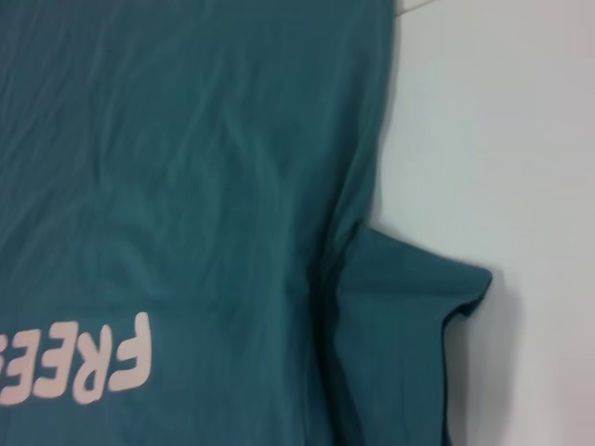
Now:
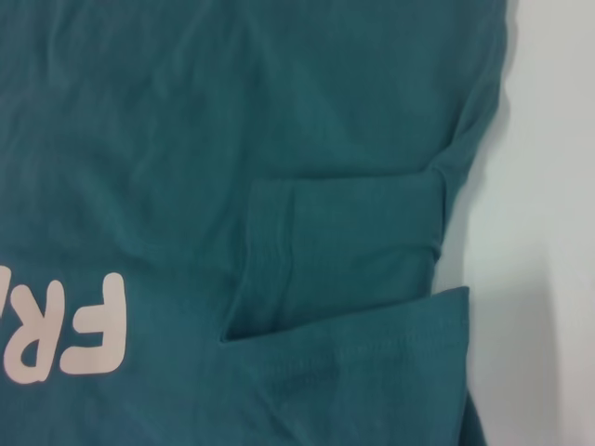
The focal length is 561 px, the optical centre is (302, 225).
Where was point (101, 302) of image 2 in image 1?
[135, 335]
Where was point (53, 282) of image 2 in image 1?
[104, 326]
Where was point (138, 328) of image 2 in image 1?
[159, 349]
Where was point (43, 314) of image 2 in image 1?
[98, 351]
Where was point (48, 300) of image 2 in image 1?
[101, 340]
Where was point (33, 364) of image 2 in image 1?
[92, 388]
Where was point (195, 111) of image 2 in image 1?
[193, 187]
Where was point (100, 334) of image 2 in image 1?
[135, 358]
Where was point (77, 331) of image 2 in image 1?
[120, 359]
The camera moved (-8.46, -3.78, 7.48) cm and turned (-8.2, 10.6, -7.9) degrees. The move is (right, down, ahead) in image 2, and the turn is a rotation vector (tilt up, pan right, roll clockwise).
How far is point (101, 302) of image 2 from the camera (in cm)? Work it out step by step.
In image 1: (135, 335)
Lens distortion: small
Without the rotation = (135, 335) rotated by (8.2, -10.6, 7.9) degrees = (9, 226)
Parallax in x = 9 - 101 = -92 px
Pixels from centre = 9 - 302 = -293 px
Depth = (focal length × move right - pixels from centre × move ahead) / parallax = (561 × (-8.46) - (-293) × 7.48) / (-92) = (-4746.06 - (-2191.64)) / (-92) = -2554.42 / (-92) = 27.8 cm
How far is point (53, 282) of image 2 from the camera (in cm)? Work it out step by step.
In image 1: (104, 326)
Lens distortion: small
Without the rotation = (104, 326) rotated by (8.2, -10.6, 7.9) degrees = (-27, 212)
Parallax in x = -27 - 53 = -80 px
Pixels from centre = -27 - 302 = -329 px
Depth = (focal length × move right - pixels from centre × move ahead) / parallax = (561 × (-8.46) - (-329) × 7.48) / (-80) = (-4746.06 - (-2460.92)) / (-80) = -2285.14 / (-80) = 28.6 cm
